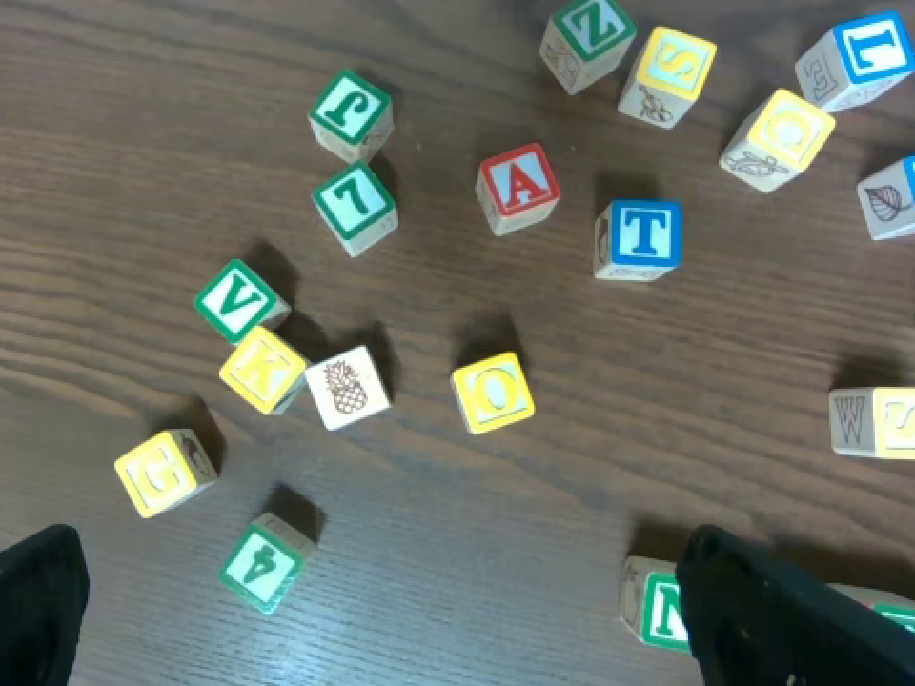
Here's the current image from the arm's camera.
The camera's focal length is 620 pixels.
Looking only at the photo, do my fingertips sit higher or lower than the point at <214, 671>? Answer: Higher.
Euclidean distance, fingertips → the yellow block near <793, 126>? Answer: 294 millimeters.
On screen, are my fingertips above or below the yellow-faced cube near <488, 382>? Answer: Below.
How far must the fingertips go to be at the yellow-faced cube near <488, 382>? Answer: 187 millimeters.
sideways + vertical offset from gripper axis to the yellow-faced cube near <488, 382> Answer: Right: 50 millimeters; down: 64 millimeters.
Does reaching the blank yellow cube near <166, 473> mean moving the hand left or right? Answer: Left.
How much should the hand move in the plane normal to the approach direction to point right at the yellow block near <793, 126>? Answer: Right: 189 millimeters; up: 38 millimeters.
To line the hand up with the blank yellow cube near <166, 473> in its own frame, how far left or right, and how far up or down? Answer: Left: 94 millimeters; down: 104 millimeters.
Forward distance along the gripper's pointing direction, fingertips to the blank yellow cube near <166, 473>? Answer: 154 millimeters.
